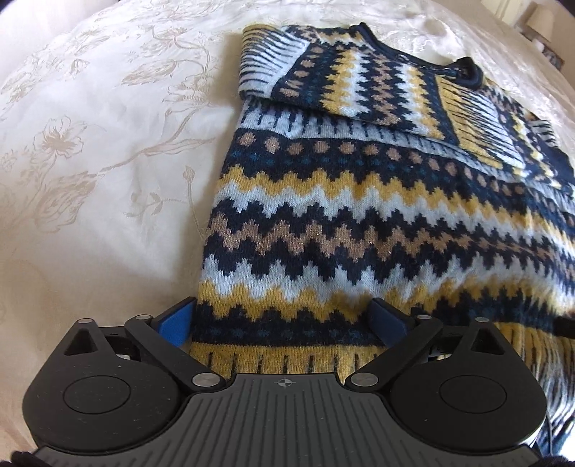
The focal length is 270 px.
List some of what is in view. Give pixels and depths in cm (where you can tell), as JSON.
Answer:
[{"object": "cream bedspread", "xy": [90, 161], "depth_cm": 16.0}, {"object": "lamp", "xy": [542, 21]}, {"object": "knitted sweater", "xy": [359, 223], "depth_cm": 14.4}]

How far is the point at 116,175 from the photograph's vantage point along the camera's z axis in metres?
0.154

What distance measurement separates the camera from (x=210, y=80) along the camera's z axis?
7.92 inches

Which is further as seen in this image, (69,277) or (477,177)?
(477,177)

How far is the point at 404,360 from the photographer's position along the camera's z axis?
2.59 inches

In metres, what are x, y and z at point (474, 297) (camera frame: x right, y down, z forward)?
(0.110, 0.034, 0.124)

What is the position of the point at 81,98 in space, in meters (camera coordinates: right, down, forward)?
(-0.207, -0.144, 0.183)

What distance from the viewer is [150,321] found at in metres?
0.091

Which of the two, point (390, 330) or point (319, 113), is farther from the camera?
point (319, 113)

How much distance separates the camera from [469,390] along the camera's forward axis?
0.155ft

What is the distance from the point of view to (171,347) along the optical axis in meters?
0.073

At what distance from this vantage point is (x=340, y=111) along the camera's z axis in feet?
0.575

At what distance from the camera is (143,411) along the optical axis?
1.76 inches

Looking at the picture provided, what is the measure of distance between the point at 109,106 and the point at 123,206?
0.121 metres

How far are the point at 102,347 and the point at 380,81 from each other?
0.260 m

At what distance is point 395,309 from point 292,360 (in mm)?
51

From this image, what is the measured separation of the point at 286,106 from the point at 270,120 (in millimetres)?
20

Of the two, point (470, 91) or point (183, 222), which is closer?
point (183, 222)
